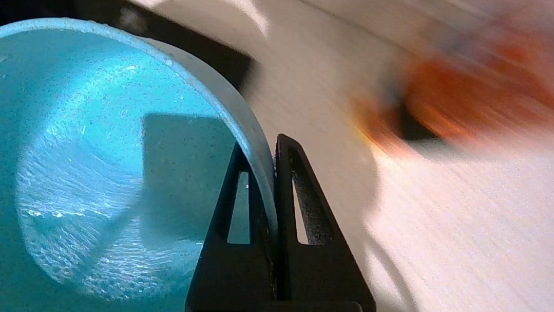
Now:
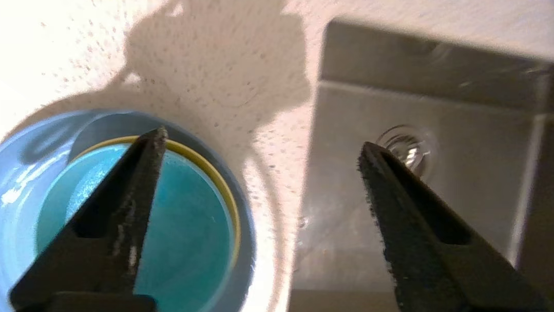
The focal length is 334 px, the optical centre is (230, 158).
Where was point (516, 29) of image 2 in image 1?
out of view
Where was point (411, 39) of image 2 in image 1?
out of view
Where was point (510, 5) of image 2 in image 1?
out of view
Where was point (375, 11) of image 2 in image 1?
out of view
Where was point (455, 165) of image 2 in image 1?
out of view
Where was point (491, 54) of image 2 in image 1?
out of view
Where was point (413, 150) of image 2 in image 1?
out of view
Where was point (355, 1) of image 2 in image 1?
out of view
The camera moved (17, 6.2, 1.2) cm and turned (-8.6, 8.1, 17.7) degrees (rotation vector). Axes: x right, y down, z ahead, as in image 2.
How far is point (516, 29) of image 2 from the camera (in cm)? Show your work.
Same point in image 1: out of view, so can't triangulate
Depth by eye ≈ 29.2 cm
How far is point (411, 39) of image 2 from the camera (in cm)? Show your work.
Same point in image 1: out of view, so can't triangulate
Depth by eye ≈ 28.8 cm
